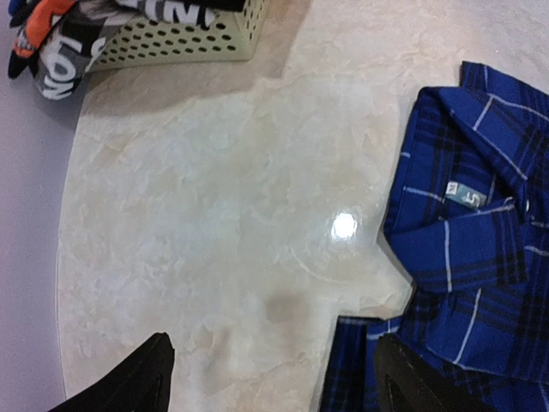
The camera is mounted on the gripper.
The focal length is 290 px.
Prompt: If I pad the canvas so the white slatted basket at [146, 42] ends up centred, which side needs the extra padding, right or left?
Response: left

Prompt: Starting from the middle of the photo, should the arm slide left or right to avoid the plaid shirt at [466, 227]?
Response: left

